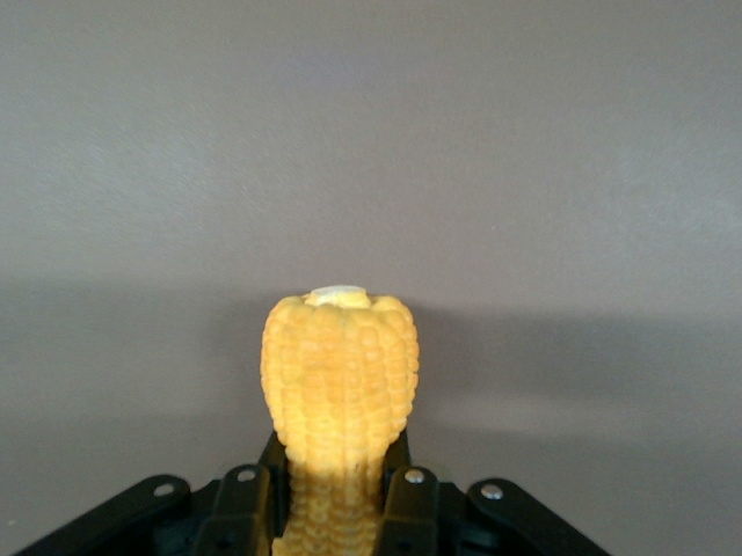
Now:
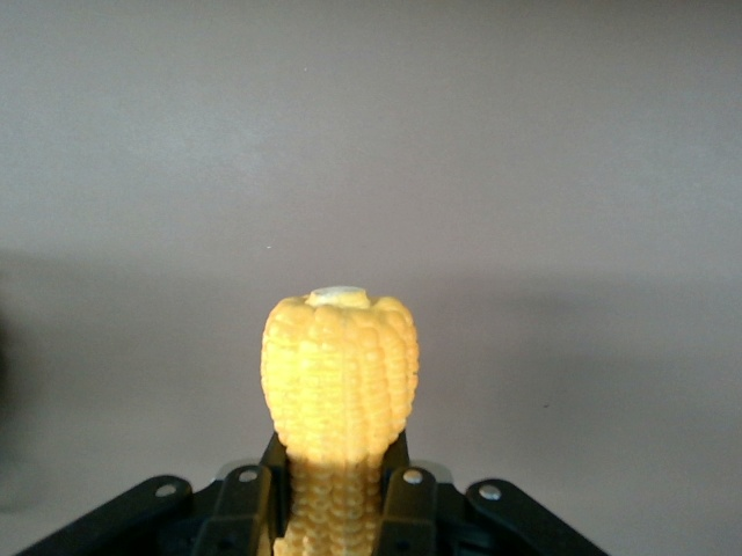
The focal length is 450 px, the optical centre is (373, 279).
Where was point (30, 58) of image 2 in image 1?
out of view
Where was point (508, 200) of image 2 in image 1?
[258, 65]
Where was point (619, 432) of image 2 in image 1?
out of view
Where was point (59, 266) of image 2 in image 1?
out of view
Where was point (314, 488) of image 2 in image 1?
moved
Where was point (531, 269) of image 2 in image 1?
[313, 216]
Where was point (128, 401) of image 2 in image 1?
out of view
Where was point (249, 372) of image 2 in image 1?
out of view
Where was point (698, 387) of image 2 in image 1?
[683, 482]
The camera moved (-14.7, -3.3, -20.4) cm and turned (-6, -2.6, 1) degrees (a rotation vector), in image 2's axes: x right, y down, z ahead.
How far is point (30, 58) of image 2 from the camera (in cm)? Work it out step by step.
Match in image 1: out of view, so can't triangulate
Estimated depth ≈ 36.7 cm
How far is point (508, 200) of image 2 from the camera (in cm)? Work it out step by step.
Match in image 1: (258, 65)
Lens distortion: small
Corrected for the turn = (258, 65) rotated by (6, 2.6, -1) degrees = (269, 9)
Disparity in x = 269 - 508 = -239 px
Pixels from centre = 269 - 373 = -104 px
Depth = (focal length × move right - pixels from centre × move ahead) / disparity = (450 × (-14.7) - (-104) × (-20.4)) / (-239) = (-6615 - 2121.6) / (-239) = -8736.6 / (-239) = 36.6 cm
